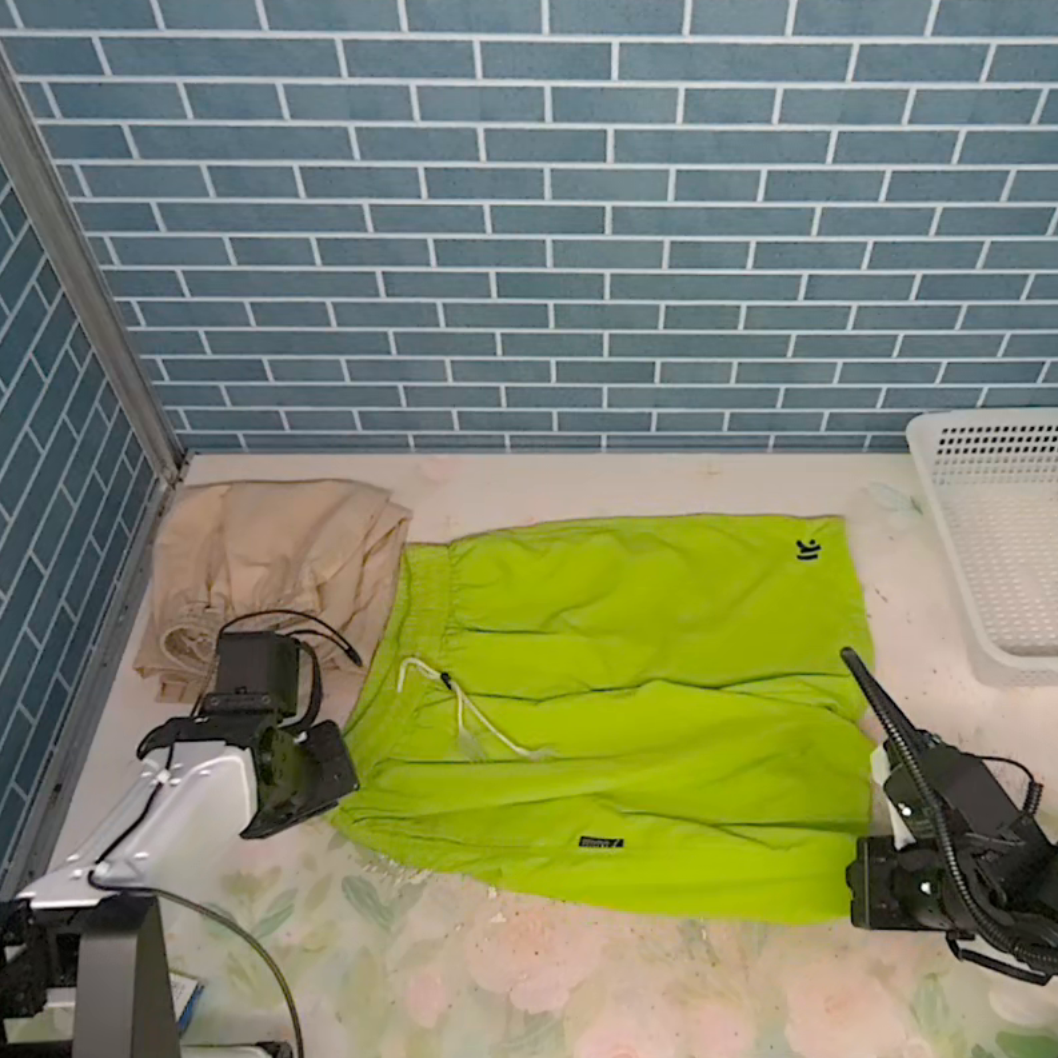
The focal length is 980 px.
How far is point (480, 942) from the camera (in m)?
0.861
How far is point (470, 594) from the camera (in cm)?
108.2
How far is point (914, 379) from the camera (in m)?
1.199
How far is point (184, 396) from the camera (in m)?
1.229
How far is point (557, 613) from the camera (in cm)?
107.5
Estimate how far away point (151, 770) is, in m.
0.597
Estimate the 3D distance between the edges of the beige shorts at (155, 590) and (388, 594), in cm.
25.5
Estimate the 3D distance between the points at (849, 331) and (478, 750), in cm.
63.2
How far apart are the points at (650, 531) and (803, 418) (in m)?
0.263
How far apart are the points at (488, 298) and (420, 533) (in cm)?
28.4
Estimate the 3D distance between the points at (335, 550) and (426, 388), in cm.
25.2
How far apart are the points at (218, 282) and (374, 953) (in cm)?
72.5
